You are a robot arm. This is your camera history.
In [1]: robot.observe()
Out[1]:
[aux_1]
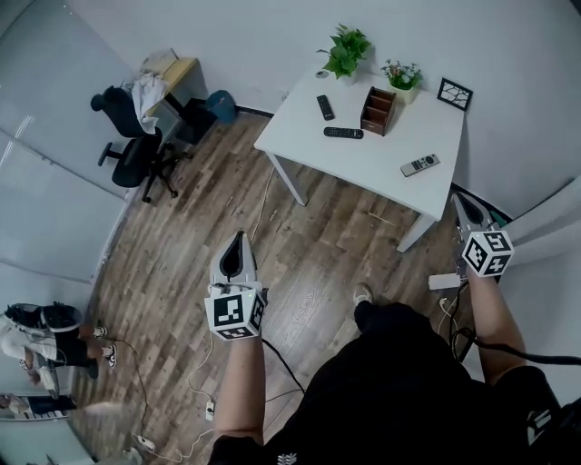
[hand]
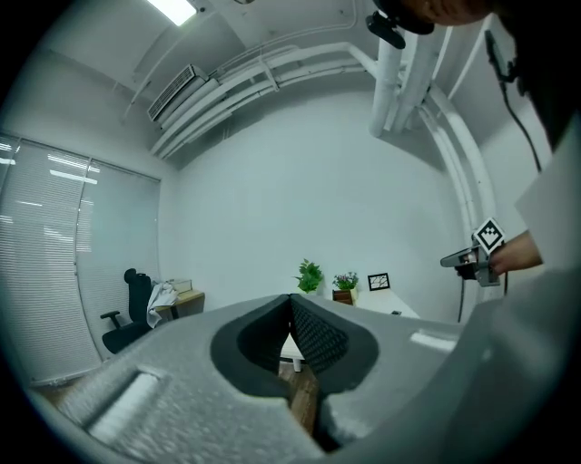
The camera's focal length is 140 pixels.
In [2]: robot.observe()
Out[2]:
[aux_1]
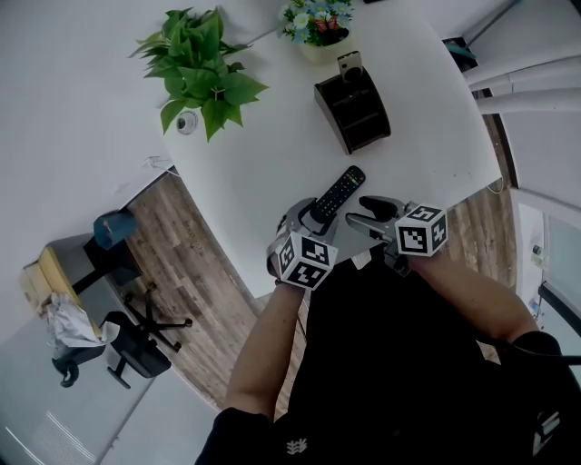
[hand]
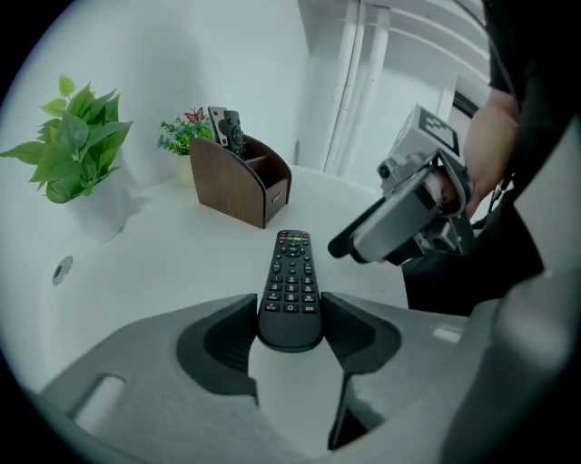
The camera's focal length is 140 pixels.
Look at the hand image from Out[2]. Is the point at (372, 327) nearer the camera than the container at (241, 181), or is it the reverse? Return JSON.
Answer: {"value": "point at (372, 327)"}
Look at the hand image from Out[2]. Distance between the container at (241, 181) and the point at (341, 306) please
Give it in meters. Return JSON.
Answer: {"value_m": 0.183}
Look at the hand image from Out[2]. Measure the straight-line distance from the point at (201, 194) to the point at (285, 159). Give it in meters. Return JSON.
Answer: {"value_m": 1.005}
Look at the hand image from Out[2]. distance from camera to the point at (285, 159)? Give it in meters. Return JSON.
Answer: {"value_m": 1.075}
